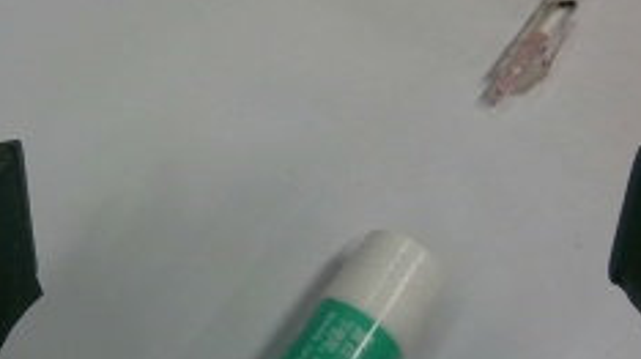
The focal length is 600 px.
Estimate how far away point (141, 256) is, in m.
0.174
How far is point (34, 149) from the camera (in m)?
0.194
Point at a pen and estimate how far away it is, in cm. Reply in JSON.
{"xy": [524, 64], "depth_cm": 22.3}
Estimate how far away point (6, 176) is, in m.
0.080
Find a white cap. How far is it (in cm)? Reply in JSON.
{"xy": [387, 280], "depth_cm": 14.7}
